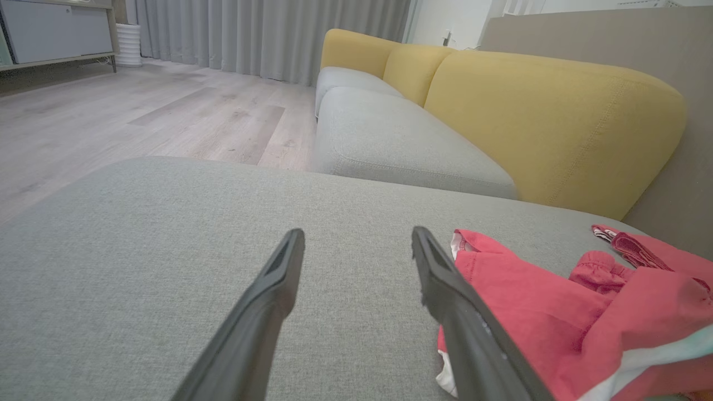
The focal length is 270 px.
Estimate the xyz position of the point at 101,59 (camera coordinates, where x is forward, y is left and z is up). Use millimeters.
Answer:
(2338, 2314, 1391)

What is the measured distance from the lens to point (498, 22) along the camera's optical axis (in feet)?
4.925

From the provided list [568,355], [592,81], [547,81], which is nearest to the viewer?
[568,355]

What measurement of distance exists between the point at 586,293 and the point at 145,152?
1496 millimetres

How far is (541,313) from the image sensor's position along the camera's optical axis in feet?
0.712

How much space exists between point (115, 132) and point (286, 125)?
3.108 ft

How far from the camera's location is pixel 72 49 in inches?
68.65

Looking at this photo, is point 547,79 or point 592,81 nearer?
point 592,81

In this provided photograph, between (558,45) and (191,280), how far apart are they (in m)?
1.508

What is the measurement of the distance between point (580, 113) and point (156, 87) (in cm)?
263.8

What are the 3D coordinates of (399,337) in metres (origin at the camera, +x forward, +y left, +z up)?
(0.218, -0.035, -0.101)

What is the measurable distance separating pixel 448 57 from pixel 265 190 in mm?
1490

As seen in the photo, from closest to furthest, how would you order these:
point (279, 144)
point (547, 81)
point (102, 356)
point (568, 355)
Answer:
point (102, 356) < point (568, 355) < point (547, 81) < point (279, 144)

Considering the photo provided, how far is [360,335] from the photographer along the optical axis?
215 millimetres

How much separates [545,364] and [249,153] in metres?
1.396

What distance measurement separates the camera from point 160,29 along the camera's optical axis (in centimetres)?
295.3

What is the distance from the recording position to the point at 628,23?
32.01 inches

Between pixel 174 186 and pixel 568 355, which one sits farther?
pixel 174 186

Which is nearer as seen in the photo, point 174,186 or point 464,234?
point 464,234

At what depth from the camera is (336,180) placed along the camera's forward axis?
18.28 inches

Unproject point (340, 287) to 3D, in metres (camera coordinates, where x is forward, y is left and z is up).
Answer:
(0.248, 0.014, -0.068)

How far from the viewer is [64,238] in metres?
0.244

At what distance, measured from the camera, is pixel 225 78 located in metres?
2.844
